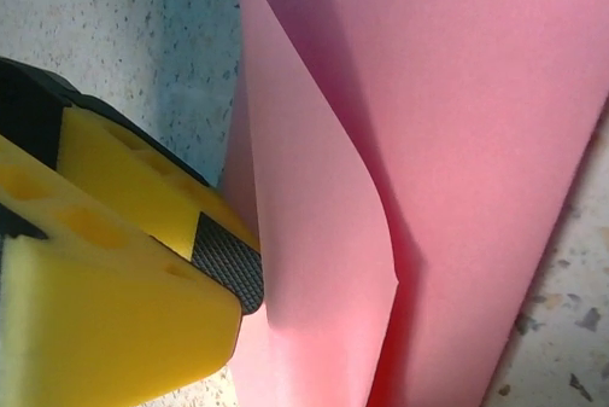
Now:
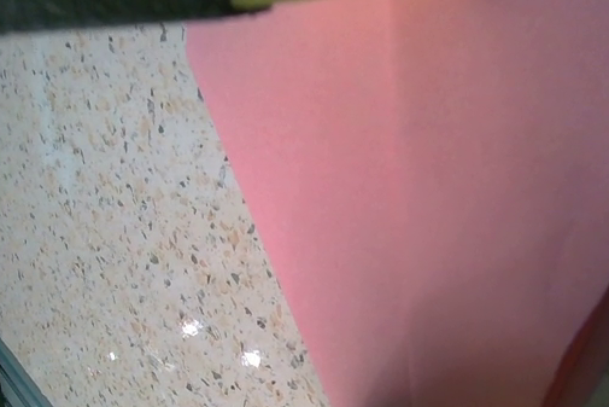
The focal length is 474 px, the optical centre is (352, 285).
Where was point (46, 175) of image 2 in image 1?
hidden
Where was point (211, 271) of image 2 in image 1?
out of view
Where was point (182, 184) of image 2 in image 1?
hidden
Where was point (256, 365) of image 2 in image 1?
out of view
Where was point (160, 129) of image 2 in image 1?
hidden
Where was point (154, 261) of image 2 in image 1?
out of view
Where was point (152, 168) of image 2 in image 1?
hidden
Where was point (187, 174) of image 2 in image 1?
hidden
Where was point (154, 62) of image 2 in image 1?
hidden
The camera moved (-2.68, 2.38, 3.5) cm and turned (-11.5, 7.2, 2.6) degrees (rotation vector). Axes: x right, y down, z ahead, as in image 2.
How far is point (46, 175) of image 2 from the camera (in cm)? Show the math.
Match in image 1: hidden, so can't triangulate
Estimated depth ≈ 16.8 cm
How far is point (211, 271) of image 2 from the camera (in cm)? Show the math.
Match in image 1: out of view, so can't triangulate
Estimated depth ≈ 11.8 cm
